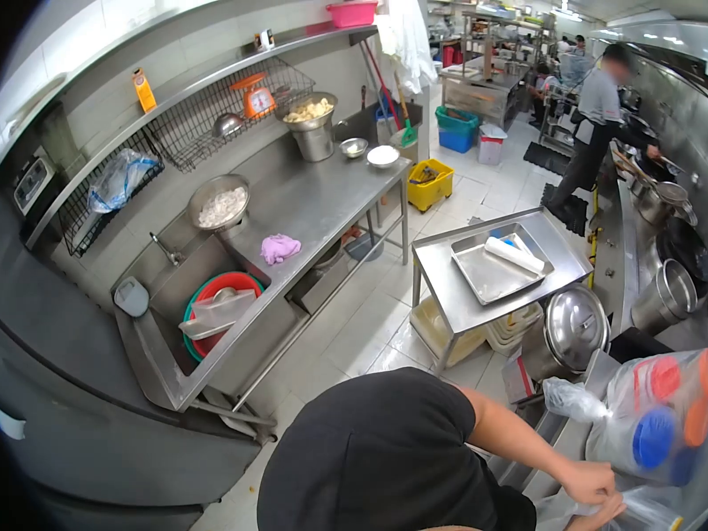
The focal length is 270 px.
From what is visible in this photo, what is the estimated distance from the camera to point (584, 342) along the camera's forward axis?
737 millimetres

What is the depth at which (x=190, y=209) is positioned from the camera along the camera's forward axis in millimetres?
1098

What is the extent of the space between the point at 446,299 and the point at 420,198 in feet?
4.565

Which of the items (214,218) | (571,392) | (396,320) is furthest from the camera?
(396,320)

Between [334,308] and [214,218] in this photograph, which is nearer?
[214,218]

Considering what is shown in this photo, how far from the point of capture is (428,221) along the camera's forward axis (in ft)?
7.238

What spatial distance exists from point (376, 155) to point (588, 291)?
3.948 feet

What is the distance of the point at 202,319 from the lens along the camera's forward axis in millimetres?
1022

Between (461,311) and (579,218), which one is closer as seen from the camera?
(461,311)

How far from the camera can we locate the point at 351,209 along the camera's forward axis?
3.796ft

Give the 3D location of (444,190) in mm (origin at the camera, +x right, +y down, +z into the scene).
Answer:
(750, -627, 2126)

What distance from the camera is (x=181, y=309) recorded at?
1.164 meters

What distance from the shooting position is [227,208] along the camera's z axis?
116.7cm

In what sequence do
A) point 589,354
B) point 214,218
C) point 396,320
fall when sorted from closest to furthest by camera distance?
point 589,354
point 214,218
point 396,320

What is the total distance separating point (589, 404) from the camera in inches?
17.11

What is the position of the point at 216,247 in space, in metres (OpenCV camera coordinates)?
(-0.688, -0.082, 1.228)

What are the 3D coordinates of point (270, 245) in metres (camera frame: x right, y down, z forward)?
(-0.329, -0.077, 1.030)

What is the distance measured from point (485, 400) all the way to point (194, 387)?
88.7cm

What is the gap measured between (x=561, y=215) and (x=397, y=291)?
1.669 meters

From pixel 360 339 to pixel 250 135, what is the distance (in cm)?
138.8

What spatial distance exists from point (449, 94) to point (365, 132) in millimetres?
1287

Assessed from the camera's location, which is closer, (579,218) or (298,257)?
(298,257)

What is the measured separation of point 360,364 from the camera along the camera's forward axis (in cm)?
162.3
